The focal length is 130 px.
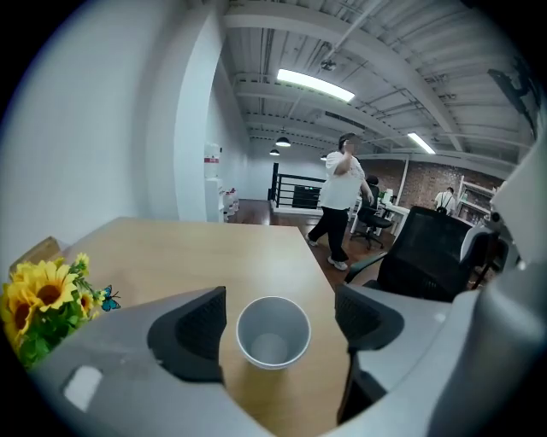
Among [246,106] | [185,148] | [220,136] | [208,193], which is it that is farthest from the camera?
[246,106]

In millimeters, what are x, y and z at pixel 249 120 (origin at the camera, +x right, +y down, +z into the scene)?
(-779, -3019, 3278)

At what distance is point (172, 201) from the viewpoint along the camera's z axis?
0.740 meters

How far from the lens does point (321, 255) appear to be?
170.5cm

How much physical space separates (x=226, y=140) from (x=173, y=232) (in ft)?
7.960

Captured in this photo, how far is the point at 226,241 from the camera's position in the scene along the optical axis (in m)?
0.401

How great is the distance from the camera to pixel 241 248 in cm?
37.9

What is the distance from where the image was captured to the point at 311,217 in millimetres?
3202

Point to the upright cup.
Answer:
(273, 331)

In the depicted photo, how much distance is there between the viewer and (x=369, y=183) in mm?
1925

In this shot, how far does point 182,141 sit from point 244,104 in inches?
129.07

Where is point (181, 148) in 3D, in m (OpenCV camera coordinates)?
(-0.636, -0.492, 0.689)

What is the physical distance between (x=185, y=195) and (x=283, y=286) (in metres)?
0.954

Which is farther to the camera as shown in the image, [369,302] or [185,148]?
[185,148]

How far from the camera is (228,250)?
36.2 cm

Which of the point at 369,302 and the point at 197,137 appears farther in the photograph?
the point at 197,137

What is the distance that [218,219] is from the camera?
157.5 centimetres

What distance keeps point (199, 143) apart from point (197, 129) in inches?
4.81
